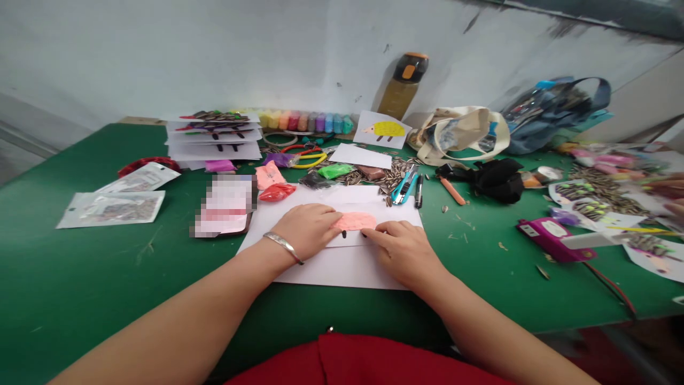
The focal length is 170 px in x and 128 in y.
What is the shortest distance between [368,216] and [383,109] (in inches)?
14.71

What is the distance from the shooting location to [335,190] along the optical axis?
347 mm

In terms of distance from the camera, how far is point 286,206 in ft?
1.01

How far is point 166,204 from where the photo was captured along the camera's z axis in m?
0.29

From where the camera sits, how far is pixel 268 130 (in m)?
0.46

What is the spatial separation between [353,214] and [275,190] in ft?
0.51

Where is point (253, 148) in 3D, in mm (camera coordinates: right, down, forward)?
(-201, -134, 382)

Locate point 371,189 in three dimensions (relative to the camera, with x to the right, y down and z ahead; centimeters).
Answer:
(6.8, -0.8, 36.1)

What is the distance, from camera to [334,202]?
0.33 meters

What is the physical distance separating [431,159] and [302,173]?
34.7 centimetres

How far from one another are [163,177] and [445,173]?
591mm

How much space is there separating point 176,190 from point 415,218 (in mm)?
459

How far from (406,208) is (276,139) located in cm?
40.3

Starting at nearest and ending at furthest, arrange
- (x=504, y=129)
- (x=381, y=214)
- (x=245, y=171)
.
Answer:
(x=381, y=214), (x=245, y=171), (x=504, y=129)

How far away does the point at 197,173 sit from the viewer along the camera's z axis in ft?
1.09

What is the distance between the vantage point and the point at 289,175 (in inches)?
14.91

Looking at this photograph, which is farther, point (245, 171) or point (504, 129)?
point (504, 129)

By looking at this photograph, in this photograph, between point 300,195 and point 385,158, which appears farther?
point 385,158

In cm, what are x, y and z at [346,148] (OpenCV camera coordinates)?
(1.6, -15.7, 44.6)

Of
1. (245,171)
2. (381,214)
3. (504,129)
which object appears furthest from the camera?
(504,129)

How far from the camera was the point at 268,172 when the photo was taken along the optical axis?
352mm

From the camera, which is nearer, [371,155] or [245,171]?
[245,171]

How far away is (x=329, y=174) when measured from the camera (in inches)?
14.26
